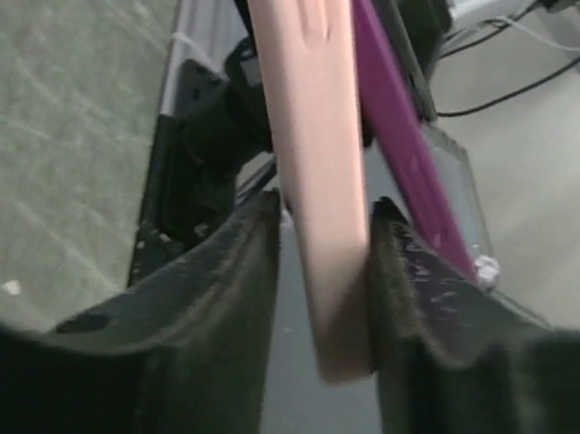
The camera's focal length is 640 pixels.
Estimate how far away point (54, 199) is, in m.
0.43
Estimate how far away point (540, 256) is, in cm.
169.9
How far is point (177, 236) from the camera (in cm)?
49.1
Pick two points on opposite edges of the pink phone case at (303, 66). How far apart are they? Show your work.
Physical size ~ 1.5 cm
Edge pixels: (263, 76), (353, 56)
Apparent size = sqrt((353 - 263)**2 + (76 - 56)**2) = 92 px
